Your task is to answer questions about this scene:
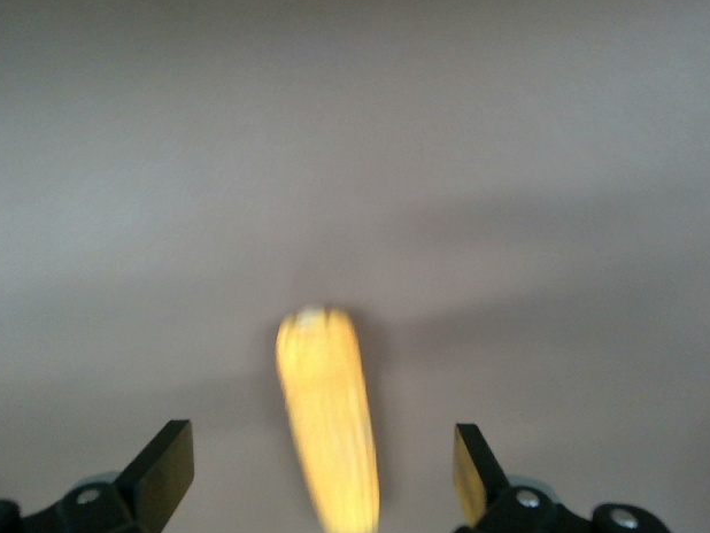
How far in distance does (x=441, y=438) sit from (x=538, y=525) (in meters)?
0.230

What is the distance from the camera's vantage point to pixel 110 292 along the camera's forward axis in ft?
0.985

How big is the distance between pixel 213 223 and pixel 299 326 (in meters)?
0.090

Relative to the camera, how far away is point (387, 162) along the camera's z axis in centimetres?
28.4

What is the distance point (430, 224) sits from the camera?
11.39 inches

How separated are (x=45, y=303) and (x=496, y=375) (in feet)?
1.030

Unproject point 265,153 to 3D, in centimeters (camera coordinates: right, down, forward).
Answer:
(-5.7, -7.2, 28.4)

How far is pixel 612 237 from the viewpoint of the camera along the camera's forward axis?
0.946 feet

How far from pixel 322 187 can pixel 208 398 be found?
0.167m

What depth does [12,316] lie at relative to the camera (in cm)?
30.4

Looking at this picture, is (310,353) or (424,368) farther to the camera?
(424,368)

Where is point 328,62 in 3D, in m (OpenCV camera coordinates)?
(-0.017, -0.126, 0.275)

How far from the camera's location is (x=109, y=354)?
30.7 cm

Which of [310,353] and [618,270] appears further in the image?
[618,270]

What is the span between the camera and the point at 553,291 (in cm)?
29.5

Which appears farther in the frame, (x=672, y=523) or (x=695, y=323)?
(x=672, y=523)

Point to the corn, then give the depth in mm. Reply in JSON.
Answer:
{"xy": [329, 424], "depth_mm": 269}

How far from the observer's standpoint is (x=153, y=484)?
0.394ft
